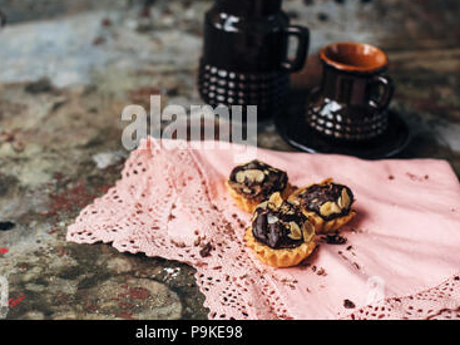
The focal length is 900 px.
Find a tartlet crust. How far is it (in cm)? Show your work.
Position in the image: (278, 252)
Edges: (246, 245), (307, 256)
Span in pixels = √((307 - 246)² + (256 - 245)²) = 62 px
Real span ≈ 5.1 cm
Distance from the camera = focal length · real span / span in pixels = 900 · 5.1 / 62 = 74.0 cm
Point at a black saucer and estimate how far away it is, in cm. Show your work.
Position in the image: (325, 144)
Edges: (277, 129), (407, 143)
Span in pixels = √((407 - 277)² + (143 - 129)²) = 131 px
Real span ≈ 13.0 cm
Distance from the camera = focal length · real span / span in pixels = 900 · 13.0 / 131 = 89.3 cm
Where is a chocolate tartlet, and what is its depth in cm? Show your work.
Position in the image: (280, 233)
Edges: (258, 205), (301, 260)
Span in pixels = √((301 - 258)² + (260 - 205)²) = 70 px
Real span ≈ 5.8 cm
Distance from the camera = focal length · real span / span in pixels = 900 · 5.8 / 70 = 74.6 cm
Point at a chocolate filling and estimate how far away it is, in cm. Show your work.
Position in the image: (280, 226)
Edges: (253, 220), (312, 232)
Span in pixels = √((312 - 253)² + (232 - 220)²) = 60 px
Real span ≈ 5.0 cm
Distance from the camera = focal length · real span / span in pixels = 900 · 5.0 / 60 = 75.0 cm
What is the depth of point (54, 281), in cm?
75.2
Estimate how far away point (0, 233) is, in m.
0.803
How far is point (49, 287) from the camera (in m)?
0.745
